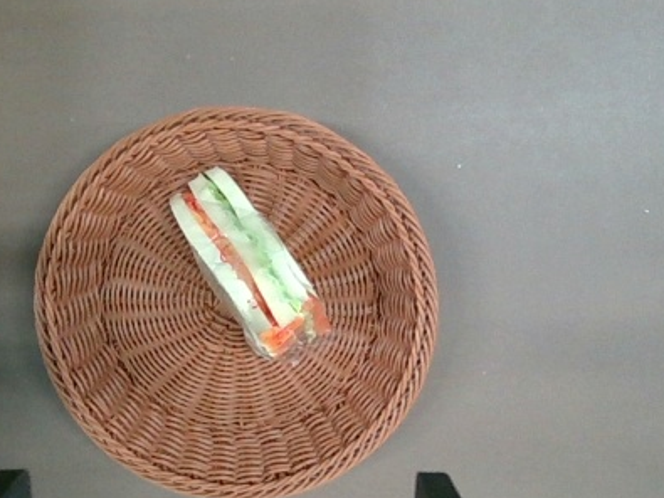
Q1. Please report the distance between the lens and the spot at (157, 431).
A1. approximately 508 mm

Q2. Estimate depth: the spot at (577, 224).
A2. approximately 531 mm

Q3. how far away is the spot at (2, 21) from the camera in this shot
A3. approximately 484 mm

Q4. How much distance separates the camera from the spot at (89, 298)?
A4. approximately 499 mm

